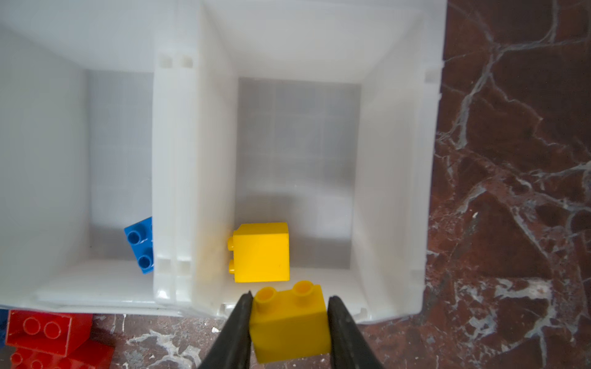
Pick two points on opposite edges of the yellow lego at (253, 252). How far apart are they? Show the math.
Actual span ≈ 3.7 cm
Edge pixels: (233, 253), (288, 251)
Span in pixels = √((288 − 233)² + (253 − 251)²) = 55 px
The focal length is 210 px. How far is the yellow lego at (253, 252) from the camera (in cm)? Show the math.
Distance = focal length × actual span / span in pixels = 210 × 3.7 / 55 = 14.1 cm
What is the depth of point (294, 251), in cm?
17.6
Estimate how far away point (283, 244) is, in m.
0.142
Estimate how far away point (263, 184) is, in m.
0.172
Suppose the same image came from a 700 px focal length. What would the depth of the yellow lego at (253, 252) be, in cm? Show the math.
Distance = focal length × actual span / span in pixels = 700 × 3.7 / 55 = 47.1 cm
